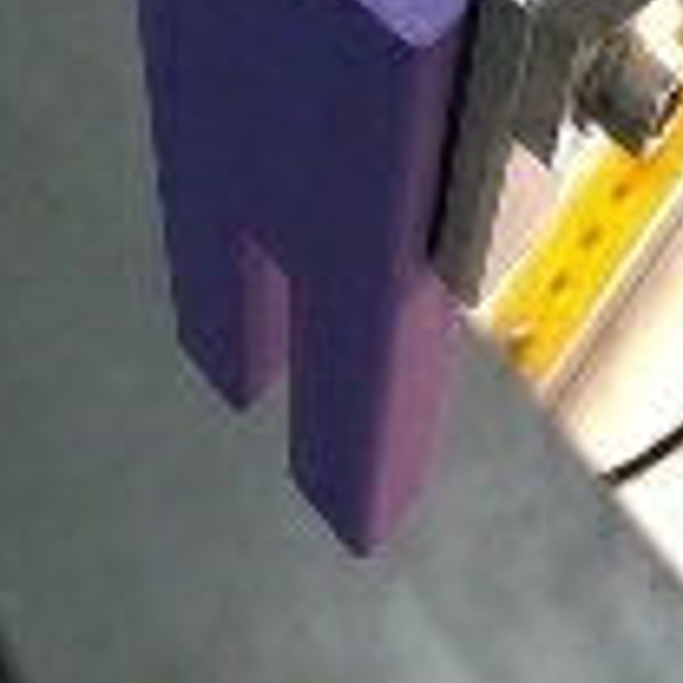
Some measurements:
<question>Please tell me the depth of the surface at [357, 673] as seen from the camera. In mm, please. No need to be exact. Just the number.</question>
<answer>328</answer>
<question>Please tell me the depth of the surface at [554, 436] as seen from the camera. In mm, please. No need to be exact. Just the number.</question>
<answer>384</answer>
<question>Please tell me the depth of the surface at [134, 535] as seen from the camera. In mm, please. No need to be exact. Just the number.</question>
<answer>343</answer>
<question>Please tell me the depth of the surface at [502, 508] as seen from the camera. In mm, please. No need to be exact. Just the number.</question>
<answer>365</answer>
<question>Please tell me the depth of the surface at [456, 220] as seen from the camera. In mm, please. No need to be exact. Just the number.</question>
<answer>126</answer>
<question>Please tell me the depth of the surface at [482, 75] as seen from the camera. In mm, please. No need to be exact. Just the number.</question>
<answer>111</answer>
